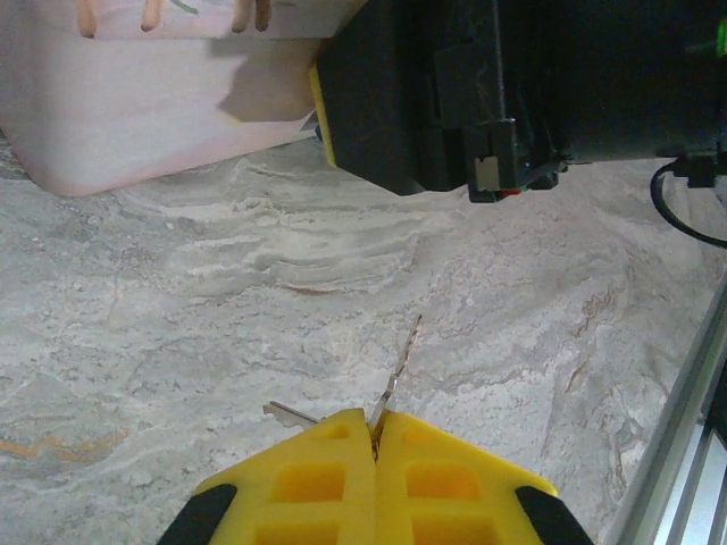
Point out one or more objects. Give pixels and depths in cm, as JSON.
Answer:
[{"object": "key", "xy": [400, 363], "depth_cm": 19.4}]

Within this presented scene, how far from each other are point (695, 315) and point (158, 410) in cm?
44.4

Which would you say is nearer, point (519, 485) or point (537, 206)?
point (519, 485)

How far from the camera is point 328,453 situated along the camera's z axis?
73mm

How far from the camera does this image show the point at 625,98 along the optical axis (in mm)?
100

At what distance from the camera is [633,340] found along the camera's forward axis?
1.040ft

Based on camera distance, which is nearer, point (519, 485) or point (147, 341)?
point (519, 485)

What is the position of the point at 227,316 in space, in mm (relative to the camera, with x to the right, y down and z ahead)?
(-49, 16, 162)

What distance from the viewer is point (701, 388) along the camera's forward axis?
1.117 ft

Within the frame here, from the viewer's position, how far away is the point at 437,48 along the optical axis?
10.1cm

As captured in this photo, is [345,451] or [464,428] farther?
[464,428]

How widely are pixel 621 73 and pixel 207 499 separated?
0.116m

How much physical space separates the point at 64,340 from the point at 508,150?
13.5cm

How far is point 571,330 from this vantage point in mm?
279

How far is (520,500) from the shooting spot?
2.38 inches

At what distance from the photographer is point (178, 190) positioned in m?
0.171

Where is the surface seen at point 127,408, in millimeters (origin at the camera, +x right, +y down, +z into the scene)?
(-71, 41, 134)

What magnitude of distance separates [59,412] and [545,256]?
0.275 meters
